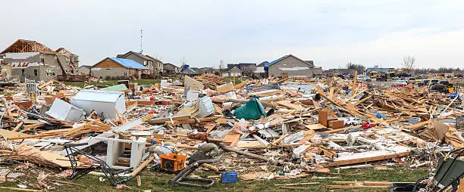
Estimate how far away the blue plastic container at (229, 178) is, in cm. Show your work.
Opposite edges: (220, 178), (237, 176)
Physical span ≈ 35.4 cm
Apparent span = √((237 − 220)² + (178 − 176)²) = 17 px
Focal length ≈ 360 px
Depth = focal length × physical span / apparent span = 360 × 35.4 / 17 = 749.6 cm
